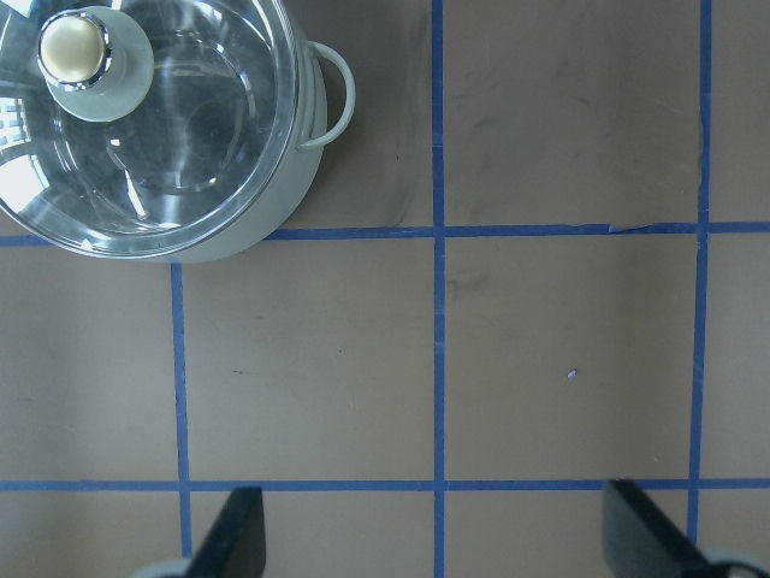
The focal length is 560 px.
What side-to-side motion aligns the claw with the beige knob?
left: 189 millimetres

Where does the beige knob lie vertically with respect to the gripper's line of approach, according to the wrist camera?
up: 179 millimetres

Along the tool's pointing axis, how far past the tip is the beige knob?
about 168 millimetres

